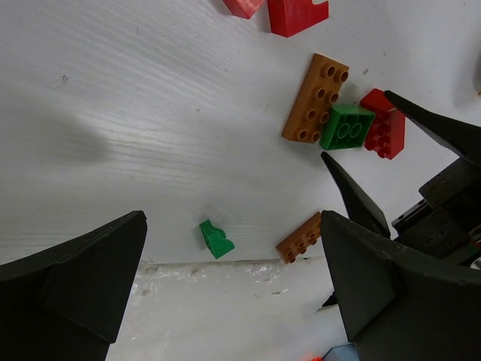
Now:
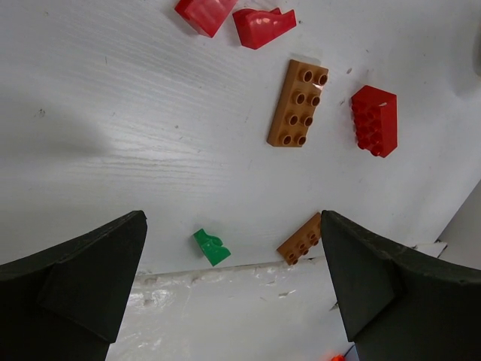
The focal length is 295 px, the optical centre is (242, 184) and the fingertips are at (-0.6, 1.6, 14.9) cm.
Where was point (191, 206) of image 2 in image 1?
[200, 195]
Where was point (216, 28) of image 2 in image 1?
[254, 10]
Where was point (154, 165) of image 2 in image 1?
[170, 148]
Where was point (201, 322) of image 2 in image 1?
[194, 316]
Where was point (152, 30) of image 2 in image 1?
[187, 5]
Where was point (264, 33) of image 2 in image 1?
[298, 21]
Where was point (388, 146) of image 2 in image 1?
[395, 148]
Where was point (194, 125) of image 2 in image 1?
[215, 110]
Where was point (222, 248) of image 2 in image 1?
[227, 240]
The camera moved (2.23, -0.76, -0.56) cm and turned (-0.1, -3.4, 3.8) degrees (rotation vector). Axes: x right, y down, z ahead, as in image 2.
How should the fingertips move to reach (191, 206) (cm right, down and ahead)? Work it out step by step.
Match in image 1: (200, 195)
Lens distortion: small
Corrected for the turn = (200, 195) rotated by (0.1, 3.4, -3.8) degrees = (219, 197)
Disparity in x = 219 - 191 = 28 px
Pixels from centre = 219 - 242 = -23 px
Depth = (focal length × move right - pixels from centre × move ahead) / disparity = (295 × 2.23 - (-23) × (-0.56)) / 28 = (657.85 - 12.88) / 28 = 644.97 / 28 = 23.0 cm
Right of the camera = (x - centre x) × depth / focal length = (191 - 242) × 23.0 / 295 = -4.0 cm
Down from the camera = (y - centre y) × depth / focal length = (206 - 184) × 23.0 / 295 = 1.7 cm
From the fingertips = (right, down, depth) - fingertips = (-4.0, 1.7, 23.0) - (-0.6, 1.6, 14.9) = (-3.4, 0.1, 8.1) cm
Would closing now pinch that exact spot? no
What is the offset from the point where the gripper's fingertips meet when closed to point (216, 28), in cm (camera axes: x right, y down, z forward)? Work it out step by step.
Match in image 1: (254, 10)
Lens distortion: small
Corrected for the turn = (254, 10) rotated by (0.1, 3.4, -3.8) degrees = (260, 8)
Disparity in x = 260 - 216 = 44 px
Pixels from centre = 260 - 242 = 18 px
Depth = (focal length × move right - pixels from centre × move ahead) / disparity = (295 × 2.23 - 18 × (-0.56)) / 44 = (657.85 - (-10.08)) / 44 = 667.93 / 44 = 15.2 cm
Right of the camera = (x - centre x) × depth / focal length = (216 - 242) × 15.2 / 295 = -1.3 cm
Down from the camera = (y - centre y) × depth / focal length = (28 - 184) × 15.2 / 295 = -8.0 cm
From the fingertips = (right, down, depth) - fingertips = (-1.3, -8.0, 15.2) - (-0.6, 1.6, 14.9) = (-0.7, -9.6, 0.3) cm
Would closing now pinch that exact spot? no
